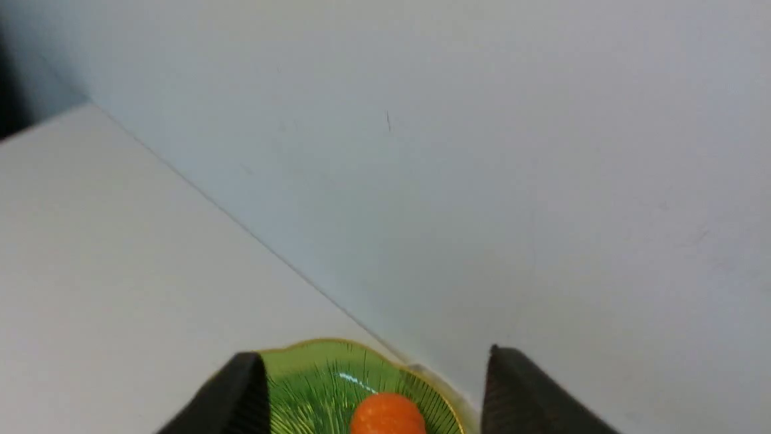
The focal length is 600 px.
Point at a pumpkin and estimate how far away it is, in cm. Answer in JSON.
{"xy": [388, 429], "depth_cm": 41.5}
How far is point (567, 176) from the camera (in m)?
0.282
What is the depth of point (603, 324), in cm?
32.7
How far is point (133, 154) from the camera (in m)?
0.619
